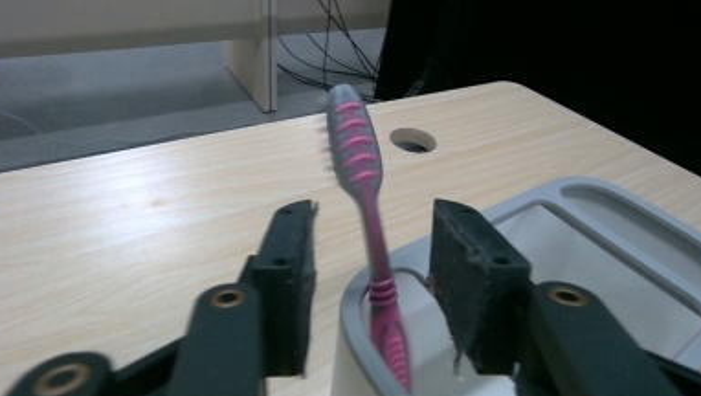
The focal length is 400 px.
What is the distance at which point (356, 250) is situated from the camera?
29.2 centimetres

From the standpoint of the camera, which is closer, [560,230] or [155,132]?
[560,230]

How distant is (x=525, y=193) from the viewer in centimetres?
17.2

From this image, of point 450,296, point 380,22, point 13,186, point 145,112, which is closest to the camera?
point 450,296

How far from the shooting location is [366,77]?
6.591 feet

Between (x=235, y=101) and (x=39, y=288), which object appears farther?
(x=235, y=101)

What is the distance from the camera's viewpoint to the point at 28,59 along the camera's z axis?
180.0 cm

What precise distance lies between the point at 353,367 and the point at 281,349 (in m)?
0.040

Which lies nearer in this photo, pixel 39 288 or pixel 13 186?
pixel 39 288

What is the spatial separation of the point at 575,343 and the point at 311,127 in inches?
15.14

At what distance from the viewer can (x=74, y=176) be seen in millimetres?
313

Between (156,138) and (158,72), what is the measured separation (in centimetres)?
59.6

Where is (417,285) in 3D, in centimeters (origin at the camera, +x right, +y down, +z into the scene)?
(2.2, 2.9, 13.2)

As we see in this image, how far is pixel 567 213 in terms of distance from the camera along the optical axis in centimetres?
16.6

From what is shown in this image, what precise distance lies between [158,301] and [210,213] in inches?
3.27

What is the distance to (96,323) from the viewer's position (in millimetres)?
220

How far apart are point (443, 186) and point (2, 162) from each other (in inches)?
57.93

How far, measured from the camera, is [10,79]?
1.635 m

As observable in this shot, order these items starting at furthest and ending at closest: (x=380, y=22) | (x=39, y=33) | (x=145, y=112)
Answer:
(x=380, y=22) > (x=145, y=112) > (x=39, y=33)

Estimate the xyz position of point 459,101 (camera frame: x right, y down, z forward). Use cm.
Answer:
(14.1, -12.5, 52.0)

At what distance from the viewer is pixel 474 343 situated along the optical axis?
0.076 metres

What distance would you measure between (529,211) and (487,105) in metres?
0.383

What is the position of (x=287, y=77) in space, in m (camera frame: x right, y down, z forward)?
(-0.316, -0.599, 1.988)
